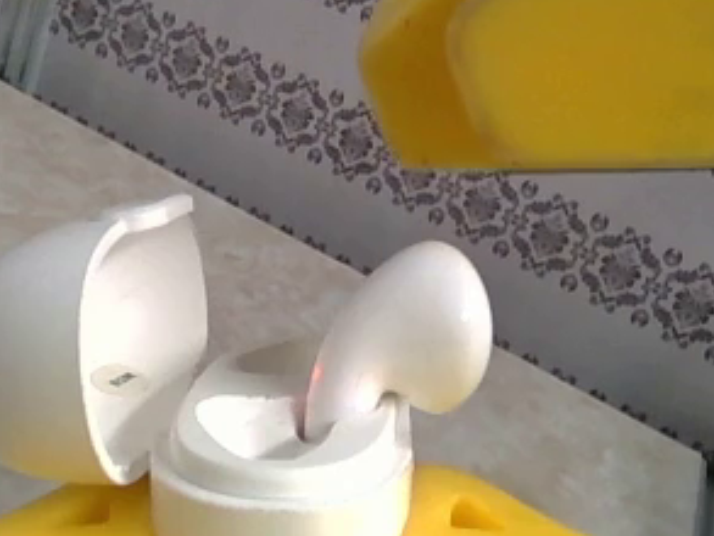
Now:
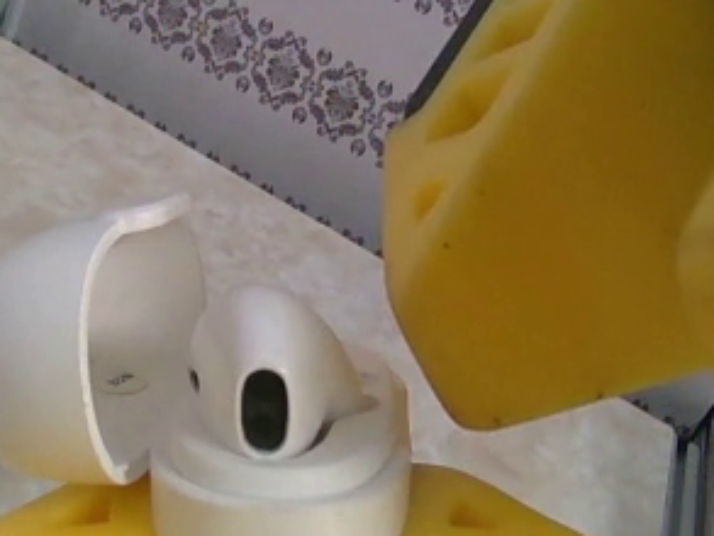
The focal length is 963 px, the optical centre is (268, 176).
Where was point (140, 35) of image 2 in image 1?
[156, 84]
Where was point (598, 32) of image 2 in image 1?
moved
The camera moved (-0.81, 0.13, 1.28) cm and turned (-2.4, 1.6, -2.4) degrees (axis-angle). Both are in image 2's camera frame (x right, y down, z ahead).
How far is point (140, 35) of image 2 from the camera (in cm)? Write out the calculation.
Same point in image 1: (156, 84)
Lens distortion: small
With the camera's turn undone = (156, 84) rotated by (2.4, -1.6, 2.4) degrees = (133, 37)
Shift in x = 133 − 140 = -7 px, too small to triangulate
Depth ≈ 88.4 cm
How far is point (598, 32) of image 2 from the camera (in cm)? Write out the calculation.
Same point in image 1: it moved, so can't triangulate
Depth ≈ 9.7 cm
